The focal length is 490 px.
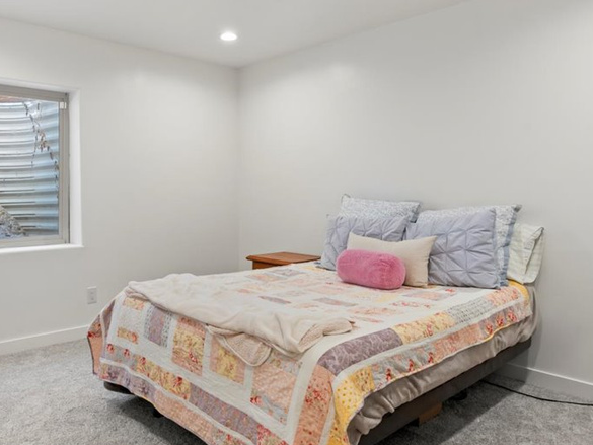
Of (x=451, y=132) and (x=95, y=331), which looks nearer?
(x=95, y=331)

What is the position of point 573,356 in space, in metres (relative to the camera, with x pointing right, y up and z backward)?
(1.58, -0.76, -3.03)

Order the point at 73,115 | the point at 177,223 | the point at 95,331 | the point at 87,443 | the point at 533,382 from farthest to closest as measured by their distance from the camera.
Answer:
1. the point at 177,223
2. the point at 73,115
3. the point at 533,382
4. the point at 95,331
5. the point at 87,443

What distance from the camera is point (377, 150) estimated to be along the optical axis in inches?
151

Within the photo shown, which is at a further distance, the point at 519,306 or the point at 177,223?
the point at 177,223

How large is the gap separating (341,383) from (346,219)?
201cm

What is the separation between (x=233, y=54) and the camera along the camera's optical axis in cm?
440

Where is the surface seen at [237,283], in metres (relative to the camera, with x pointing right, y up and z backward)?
(-0.35, -0.35, -2.85)

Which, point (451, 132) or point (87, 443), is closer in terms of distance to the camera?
point (87, 443)

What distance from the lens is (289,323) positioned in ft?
6.08

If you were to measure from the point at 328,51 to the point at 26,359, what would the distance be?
3353 mm

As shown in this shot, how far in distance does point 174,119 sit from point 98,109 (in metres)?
0.73

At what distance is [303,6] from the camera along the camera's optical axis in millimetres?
3324

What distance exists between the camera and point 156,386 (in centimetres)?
225

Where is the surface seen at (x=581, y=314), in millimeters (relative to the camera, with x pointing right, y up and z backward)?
(1617, -518, -2997)

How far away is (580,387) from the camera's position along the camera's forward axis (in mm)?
2992

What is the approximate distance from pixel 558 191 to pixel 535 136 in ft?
1.17

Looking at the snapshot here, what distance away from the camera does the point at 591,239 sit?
9.63ft

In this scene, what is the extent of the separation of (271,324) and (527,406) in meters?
1.75

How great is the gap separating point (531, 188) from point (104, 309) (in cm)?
263

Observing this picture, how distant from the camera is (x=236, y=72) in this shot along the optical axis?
193 inches

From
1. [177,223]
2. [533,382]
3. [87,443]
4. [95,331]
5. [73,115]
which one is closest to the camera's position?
[87,443]

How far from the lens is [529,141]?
3118mm
